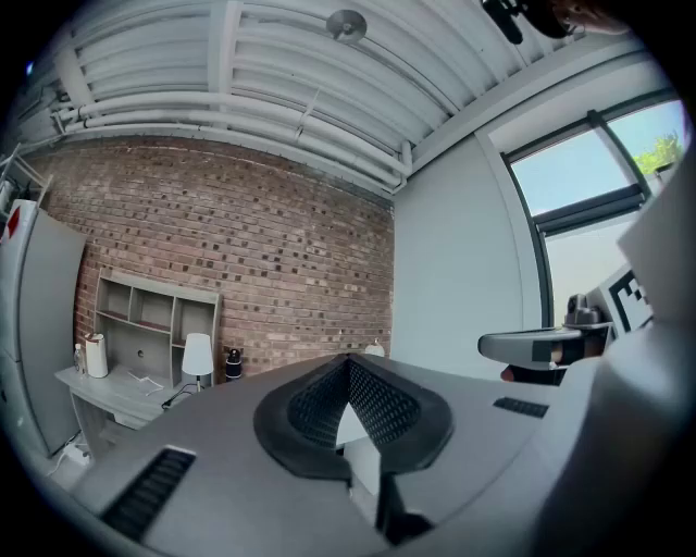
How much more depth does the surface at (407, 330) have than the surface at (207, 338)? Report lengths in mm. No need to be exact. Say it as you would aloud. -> seven hundred twenty-two millimetres
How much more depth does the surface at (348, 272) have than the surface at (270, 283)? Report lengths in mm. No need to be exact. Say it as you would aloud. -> two hundred ninety-eight millimetres
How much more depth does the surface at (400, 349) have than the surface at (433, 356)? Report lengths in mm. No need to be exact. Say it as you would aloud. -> two hundred fifty-five millimetres
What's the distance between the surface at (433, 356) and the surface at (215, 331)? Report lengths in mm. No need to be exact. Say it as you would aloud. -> one thousand four hundred seventy-five millimetres
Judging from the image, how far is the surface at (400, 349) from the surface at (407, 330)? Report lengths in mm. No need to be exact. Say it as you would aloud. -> one hundred eighty-nine millimetres
